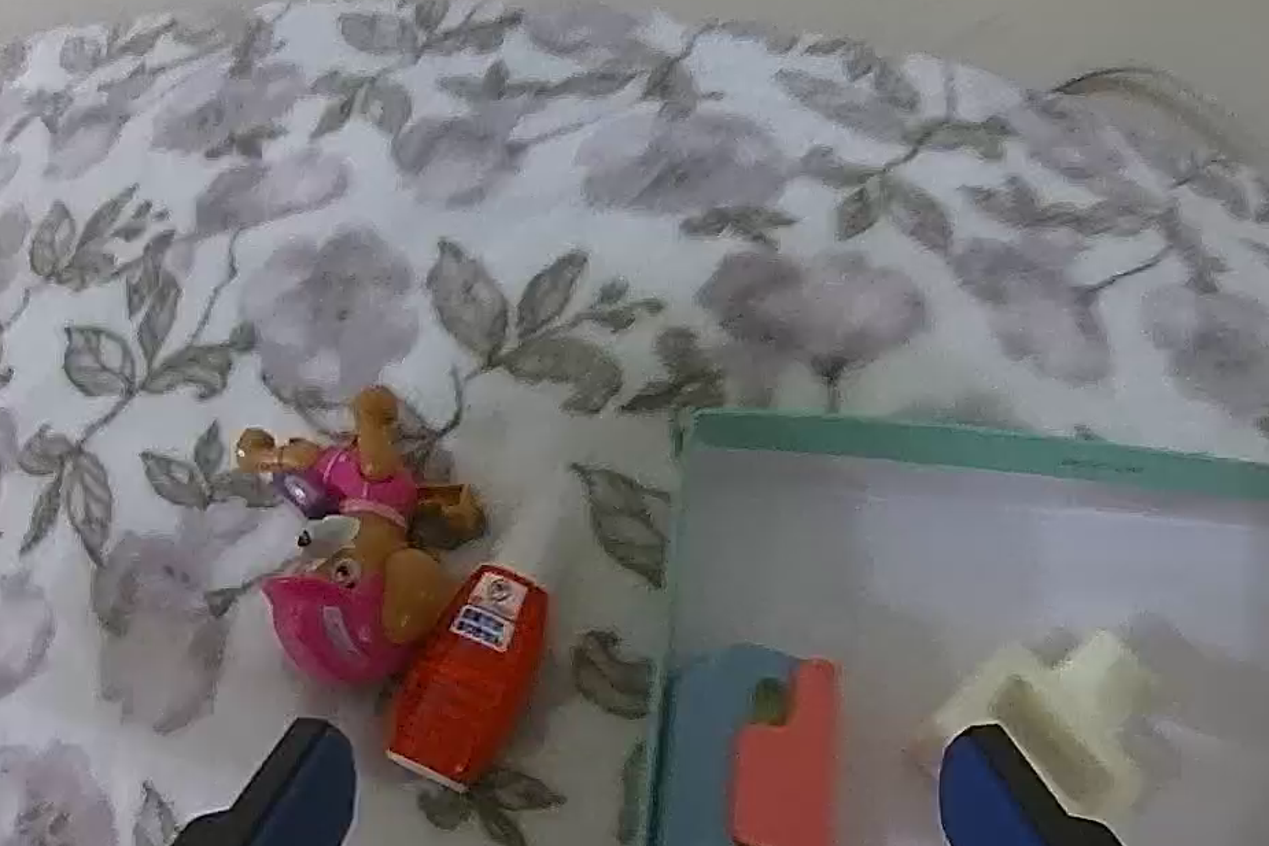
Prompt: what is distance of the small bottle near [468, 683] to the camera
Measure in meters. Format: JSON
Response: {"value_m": 0.187}

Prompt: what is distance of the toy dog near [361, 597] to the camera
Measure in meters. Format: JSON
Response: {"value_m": 0.183}

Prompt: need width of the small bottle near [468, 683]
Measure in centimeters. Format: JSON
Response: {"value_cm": 2.5}

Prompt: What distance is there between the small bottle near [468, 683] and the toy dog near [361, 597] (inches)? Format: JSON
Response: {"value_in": 1.2}

